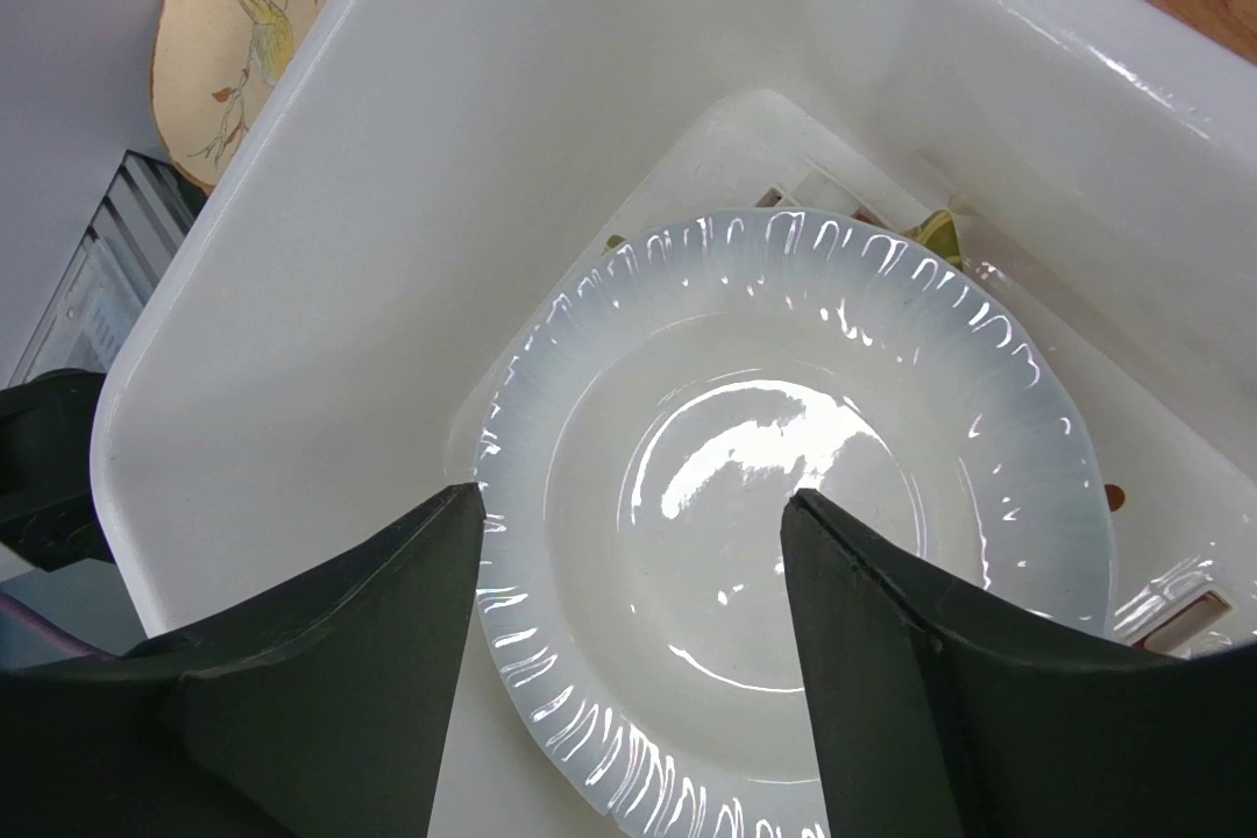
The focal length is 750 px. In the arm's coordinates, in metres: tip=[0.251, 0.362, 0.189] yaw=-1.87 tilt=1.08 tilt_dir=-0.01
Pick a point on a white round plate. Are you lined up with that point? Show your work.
White round plate: pixel (771, 359)
Going straight down, the gripper lands at: (822, 504)
Error right in the picture ≈ -0.003 m
Error up in the picture ≈ 0.047 m
Picture right, in the arm's axes = (cos(yaw), sin(yaw)) = (cos(-1.87), sin(-1.87)) = (-0.295, -0.956)
Picture up, in the arm's axes = (-sin(yaw), cos(yaw)) = (0.956, -0.295)
Move = error right * picture right + error up * picture up = -0.003 * (-0.295, -0.956) + 0.047 * (0.956, -0.295) = (0.046, -0.011) m
New position = tip + move = (0.251, 0.362) + (0.046, -0.011) = (0.297, 0.351) m
Distance to move = sqrt(0.046^2 + (-0.011)^2) = 0.047 m
Lined up (within 0.02 m)? 0.047 >= 0.02, so no
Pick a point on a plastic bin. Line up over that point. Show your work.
Plastic bin: pixel (485, 132)
Going straight down, the gripper lands at: (822, 504)
Error right in the picture ≈ -0.086 m
Error up in the picture ≈ 0.127 m
Picture right, in the arm's axes = (cos(yaw), sin(yaw)) = (cos(-1.87), sin(-1.87)) = (-0.295, -0.956)
Picture up, in the arm's axes = (-sin(yaw), cos(yaw)) = (0.956, -0.295)
Move = error right * picture right + error up * picture up = -0.086 * (-0.295, -0.956) + 0.127 * (0.956, -0.295) = (0.147, 0.045) m
New position = tip + move = (0.251, 0.362) + (0.147, 0.045) = (0.398, 0.407) m
Distance to move = sqrt(0.147^2 + 0.045^2) = 0.154 m
Lined up before the move (within 0.02 m)? 0.154 >= 0.02, so no
